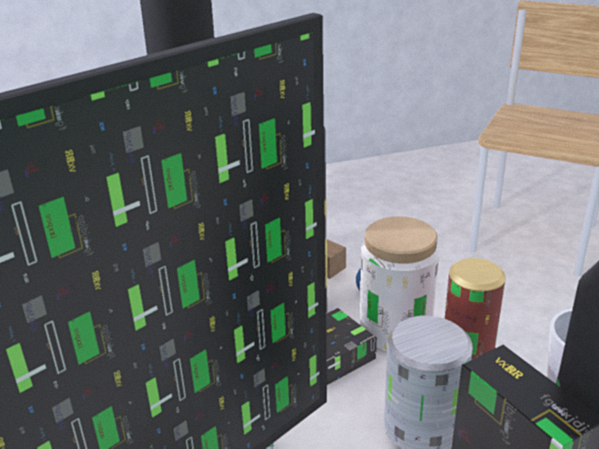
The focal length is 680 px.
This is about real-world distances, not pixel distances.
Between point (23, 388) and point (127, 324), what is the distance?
0.200 ft

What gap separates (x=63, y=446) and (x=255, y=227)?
16.3 centimetres

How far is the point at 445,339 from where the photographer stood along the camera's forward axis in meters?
0.596

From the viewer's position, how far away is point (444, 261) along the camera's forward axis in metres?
2.525

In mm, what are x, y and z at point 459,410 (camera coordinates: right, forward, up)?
(116, 491, -135)

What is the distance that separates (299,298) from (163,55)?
0.208m

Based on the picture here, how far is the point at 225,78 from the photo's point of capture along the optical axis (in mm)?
361

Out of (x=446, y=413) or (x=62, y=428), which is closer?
(x=62, y=428)

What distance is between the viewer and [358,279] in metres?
0.824

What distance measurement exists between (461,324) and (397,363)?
0.327 feet

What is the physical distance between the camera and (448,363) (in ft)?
1.870

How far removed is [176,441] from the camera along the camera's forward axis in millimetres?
434

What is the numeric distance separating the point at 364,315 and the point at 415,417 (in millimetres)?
167

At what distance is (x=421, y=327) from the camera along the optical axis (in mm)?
612

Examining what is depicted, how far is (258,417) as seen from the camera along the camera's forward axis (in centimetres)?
48.9

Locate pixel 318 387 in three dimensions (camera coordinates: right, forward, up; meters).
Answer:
(0.015, 0.532, -0.128)

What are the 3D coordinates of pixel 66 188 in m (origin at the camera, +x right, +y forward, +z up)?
(-0.108, 0.316, 0.017)

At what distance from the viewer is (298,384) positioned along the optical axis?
510mm

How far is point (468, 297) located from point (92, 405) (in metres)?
0.377
